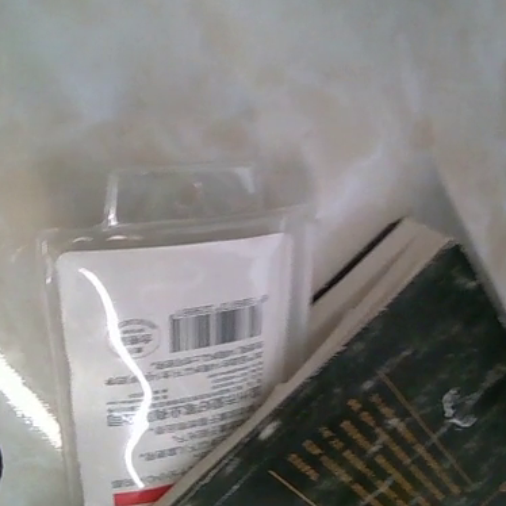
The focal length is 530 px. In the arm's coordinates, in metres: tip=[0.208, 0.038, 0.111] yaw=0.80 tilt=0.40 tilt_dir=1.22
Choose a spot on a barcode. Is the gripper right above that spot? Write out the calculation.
Barcode: at (221, 326)
Spot straight below the gripper: (167, 289)
Gap right in the image ≈ 0.017 m
Gap up in the image ≈ -0.016 m
Image right, in the arm's axes = (cos(yaw), sin(yaw)) = (cos(0.80), sin(0.80)) = (0.697, 0.717)
Image up, in the arm's axes = (-sin(yaw), cos(yaw)) = (-0.717, 0.697)
Move = gap right × image right + gap up × image up = 0.017 × (0.697, 0.717) + (-0.016) × (-0.717, 0.697) = (0.023, 0.001) m
Goal = tip + move = (0.208, 0.038) + (0.023, 0.001) = (0.231, 0.039) m
Distance to move = √(0.023² + 0.001²) = 0.023 m
Lined up (within 0.02 m)? 0.023 ≥ 0.02, so no
